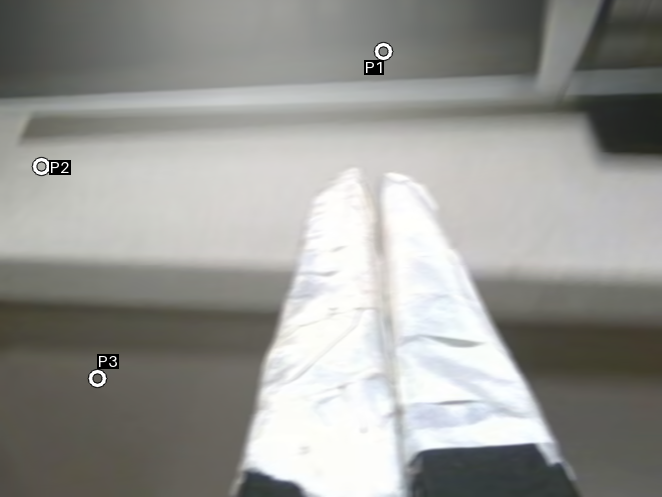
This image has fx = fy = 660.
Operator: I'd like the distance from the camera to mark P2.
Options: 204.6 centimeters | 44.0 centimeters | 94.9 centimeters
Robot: 44.0 centimeters
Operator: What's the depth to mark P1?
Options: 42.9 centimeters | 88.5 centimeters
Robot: 42.9 centimeters
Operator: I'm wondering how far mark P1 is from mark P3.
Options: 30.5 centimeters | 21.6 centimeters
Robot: 30.5 centimeters
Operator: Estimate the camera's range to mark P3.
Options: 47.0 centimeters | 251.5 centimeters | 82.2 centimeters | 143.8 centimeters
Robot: 47.0 centimeters
